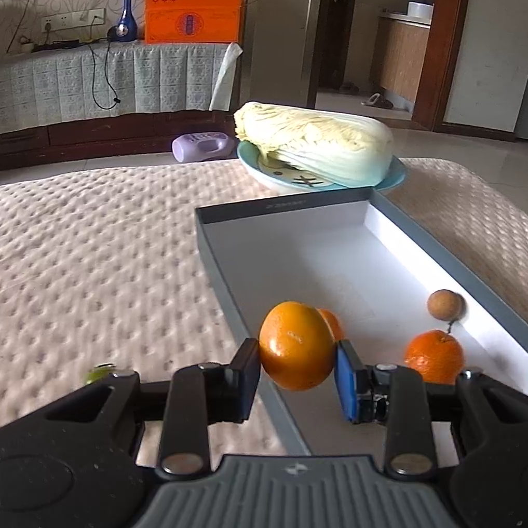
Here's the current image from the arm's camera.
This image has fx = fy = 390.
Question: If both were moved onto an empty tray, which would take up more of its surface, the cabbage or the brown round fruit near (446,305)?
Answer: the cabbage

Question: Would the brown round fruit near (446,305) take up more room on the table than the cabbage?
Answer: no

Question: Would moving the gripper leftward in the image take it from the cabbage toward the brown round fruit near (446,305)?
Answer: no

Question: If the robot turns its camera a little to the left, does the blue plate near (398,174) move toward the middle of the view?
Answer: no

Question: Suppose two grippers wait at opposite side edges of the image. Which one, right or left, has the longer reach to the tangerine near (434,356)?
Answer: left

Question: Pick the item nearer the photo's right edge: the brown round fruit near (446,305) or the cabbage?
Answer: the brown round fruit

